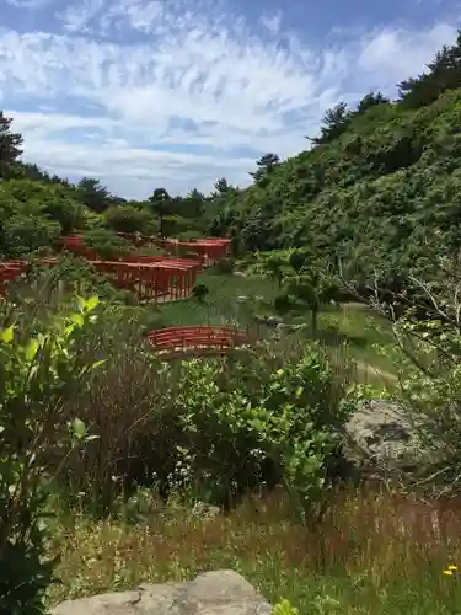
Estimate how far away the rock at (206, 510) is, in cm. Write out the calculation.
Endpoints: (193, 507), (220, 513)
Actual size ≈ 17.6 cm
Size in the image = √((220 - 193)² + (513 - 507)²) = 28 px
Focal length ≈ 750 px
Depth = focal length × actual size / size in the image = 750 × 17.6 / 28 = 471.4 cm
